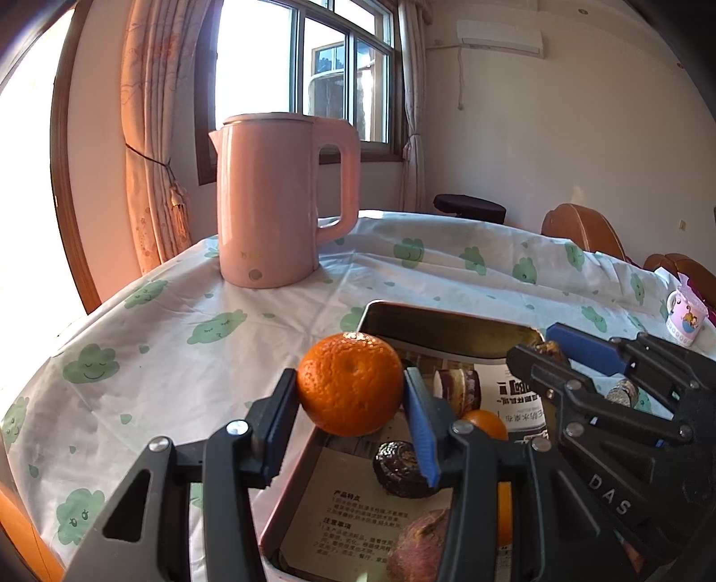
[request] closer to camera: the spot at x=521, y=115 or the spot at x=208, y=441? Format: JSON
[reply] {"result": "spot at x=208, y=441"}
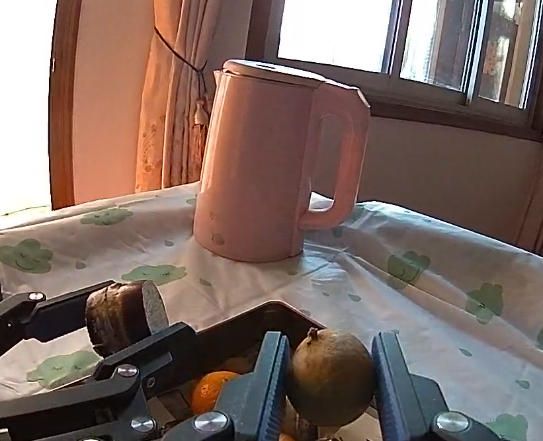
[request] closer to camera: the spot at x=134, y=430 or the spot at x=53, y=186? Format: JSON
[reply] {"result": "spot at x=134, y=430"}
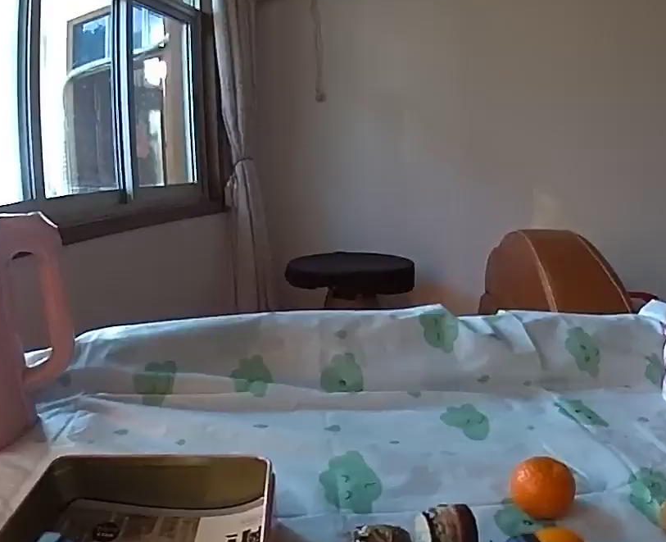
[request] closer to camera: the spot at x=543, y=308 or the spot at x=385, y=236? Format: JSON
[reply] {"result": "spot at x=543, y=308"}
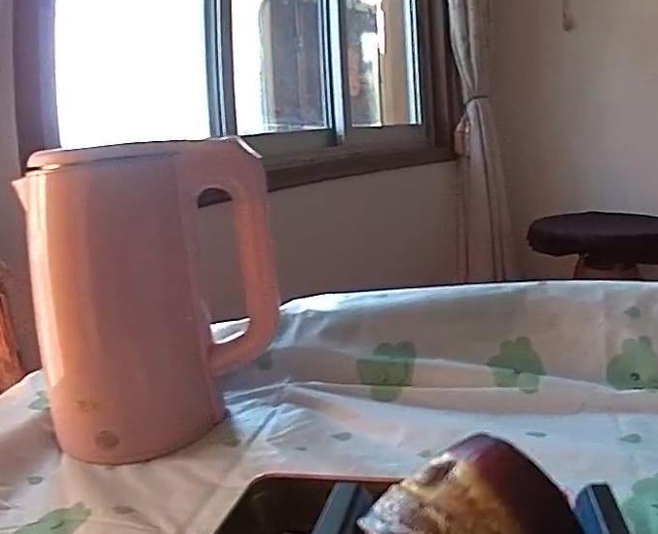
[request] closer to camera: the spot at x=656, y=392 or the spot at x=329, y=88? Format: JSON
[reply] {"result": "spot at x=656, y=392"}
